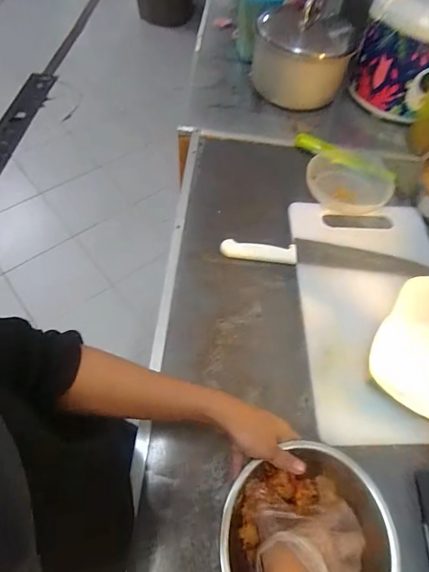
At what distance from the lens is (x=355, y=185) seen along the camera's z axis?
0.68 m

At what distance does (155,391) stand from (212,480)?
168 mm

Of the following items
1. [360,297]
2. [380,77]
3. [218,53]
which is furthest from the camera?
[218,53]

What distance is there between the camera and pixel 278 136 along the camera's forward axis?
2.448 feet

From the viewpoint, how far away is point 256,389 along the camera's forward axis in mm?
505

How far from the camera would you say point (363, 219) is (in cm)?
62.9

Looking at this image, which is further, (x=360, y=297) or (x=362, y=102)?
(x=362, y=102)

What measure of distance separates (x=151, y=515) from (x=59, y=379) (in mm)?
211

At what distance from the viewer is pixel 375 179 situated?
679 millimetres

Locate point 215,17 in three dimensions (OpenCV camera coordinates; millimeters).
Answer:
(2, -797, 1007)

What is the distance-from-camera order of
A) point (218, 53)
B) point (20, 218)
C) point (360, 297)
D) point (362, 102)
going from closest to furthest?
1. point (360, 297)
2. point (362, 102)
3. point (218, 53)
4. point (20, 218)

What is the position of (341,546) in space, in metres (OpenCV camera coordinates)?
(0.126, 0.254, 0.367)

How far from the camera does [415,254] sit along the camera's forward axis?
627mm

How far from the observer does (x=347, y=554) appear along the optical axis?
36.9cm

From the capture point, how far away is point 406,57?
2.157 ft

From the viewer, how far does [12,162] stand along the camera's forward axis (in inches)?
77.53

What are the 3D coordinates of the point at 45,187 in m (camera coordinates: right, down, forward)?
(-0.879, -0.522, 1.901)

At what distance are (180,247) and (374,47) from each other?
0.59 meters

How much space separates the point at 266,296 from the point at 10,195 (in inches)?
67.61

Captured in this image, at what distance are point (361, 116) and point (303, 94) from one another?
15.7 centimetres

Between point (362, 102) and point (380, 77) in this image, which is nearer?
point (380, 77)

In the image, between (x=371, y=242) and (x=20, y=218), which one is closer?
(x=371, y=242)

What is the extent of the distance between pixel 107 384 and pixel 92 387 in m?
0.01
